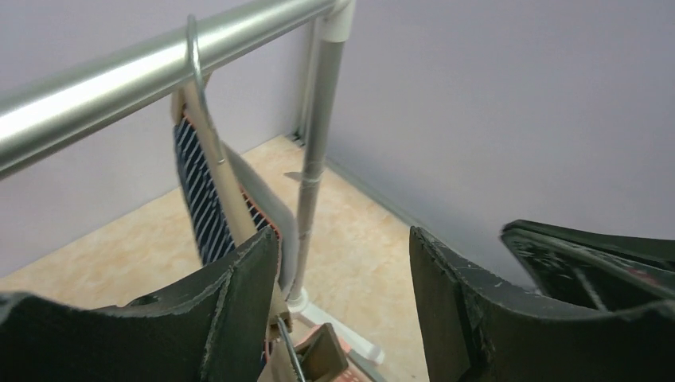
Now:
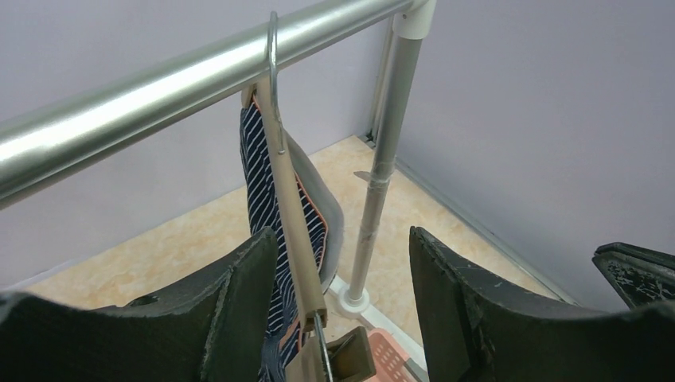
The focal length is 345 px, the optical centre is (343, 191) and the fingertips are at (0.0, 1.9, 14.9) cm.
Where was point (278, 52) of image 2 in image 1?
[201, 56]
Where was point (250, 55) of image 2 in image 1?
[171, 60]
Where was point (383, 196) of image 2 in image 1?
[315, 195]
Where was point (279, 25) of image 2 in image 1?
[199, 29]
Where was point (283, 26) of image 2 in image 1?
[203, 30]
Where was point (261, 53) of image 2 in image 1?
[182, 58]
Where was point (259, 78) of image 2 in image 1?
[185, 84]
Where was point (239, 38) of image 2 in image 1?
[157, 42]
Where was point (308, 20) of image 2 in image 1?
[229, 24]
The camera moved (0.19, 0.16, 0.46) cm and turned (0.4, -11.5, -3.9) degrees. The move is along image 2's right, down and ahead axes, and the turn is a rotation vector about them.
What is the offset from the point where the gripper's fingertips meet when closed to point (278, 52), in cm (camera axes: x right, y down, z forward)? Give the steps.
Same point in image 1: (201, 56)
Lens distortion: small
With the camera's turn undone = (201, 56) rotated by (-0.4, 11.5, 3.9) degrees = (286, 60)
Disparity in x = 286 - 278 = 8 px, too small to triangulate
Estimated depth: about 14.3 cm
Right of the camera = (x - centre x) * depth / focal length = (278 - 343) * 14.3 / 345 = -2.7 cm
Down from the camera = (y - centre y) * depth / focal length = (52 - 191) * 14.3 / 345 = -5.8 cm
From the fingertips = (right, down, depth) - fingertips = (-2.7, -5.8, 14.3) - (0.0, 1.9, 14.9) = (-2.7, -7.7, -0.6) cm
Between the fingers? no
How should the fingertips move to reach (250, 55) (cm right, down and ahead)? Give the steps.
Same point in image 1: (171, 60)
Lens distortion: small
With the camera's turn undone = (171, 60) rotated by (-0.4, 11.5, 3.9) degrees = (259, 64)
Disparity in x = 259 - 250 = 9 px, too small to triangulate
Estimated depth: about 13.4 cm
Right of the camera = (x - centre x) * depth / focal length = (250 - 343) * 13.4 / 345 = -3.6 cm
Down from the camera = (y - centre y) * depth / focal length = (55 - 191) * 13.4 / 345 = -5.3 cm
From the fingertips = (right, down, depth) - fingertips = (-3.6, -5.3, 13.4) - (0.0, 1.9, 14.9) = (-3.6, -7.2, -1.5) cm
Between the fingers? no
